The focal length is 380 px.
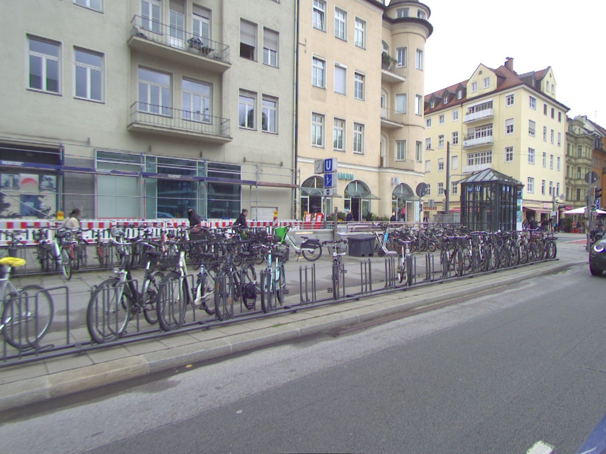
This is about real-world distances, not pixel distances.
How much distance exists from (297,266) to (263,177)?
12.8 m

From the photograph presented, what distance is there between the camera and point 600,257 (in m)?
9.92

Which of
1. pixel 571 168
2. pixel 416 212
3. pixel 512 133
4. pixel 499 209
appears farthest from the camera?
pixel 571 168

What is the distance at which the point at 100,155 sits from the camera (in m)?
18.2

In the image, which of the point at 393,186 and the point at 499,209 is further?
the point at 393,186

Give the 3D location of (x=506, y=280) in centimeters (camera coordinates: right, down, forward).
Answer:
(485, 124, 873)

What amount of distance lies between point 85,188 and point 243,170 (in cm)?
780

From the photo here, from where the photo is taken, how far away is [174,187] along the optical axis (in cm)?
1955

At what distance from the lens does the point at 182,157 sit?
65.3 feet

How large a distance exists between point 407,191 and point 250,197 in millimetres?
14528

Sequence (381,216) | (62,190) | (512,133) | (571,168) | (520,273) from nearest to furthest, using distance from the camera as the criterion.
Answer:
(520,273) → (62,190) → (381,216) → (512,133) → (571,168)

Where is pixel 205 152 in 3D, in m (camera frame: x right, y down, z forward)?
(-5.25, -3.87, 20.60)

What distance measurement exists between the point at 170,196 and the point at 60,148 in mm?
4719

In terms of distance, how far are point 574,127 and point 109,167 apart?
220 ft

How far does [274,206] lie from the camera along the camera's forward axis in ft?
76.7

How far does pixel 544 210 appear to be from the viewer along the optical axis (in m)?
45.5

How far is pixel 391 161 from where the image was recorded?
1238 inches

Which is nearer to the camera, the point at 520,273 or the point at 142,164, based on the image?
the point at 520,273

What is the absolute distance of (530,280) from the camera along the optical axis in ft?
30.0

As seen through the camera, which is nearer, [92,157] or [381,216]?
[92,157]

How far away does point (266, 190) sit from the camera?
23.0 meters

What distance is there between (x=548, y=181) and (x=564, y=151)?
7485 mm

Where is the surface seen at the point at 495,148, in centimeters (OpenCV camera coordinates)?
(2545, -998, 4837)
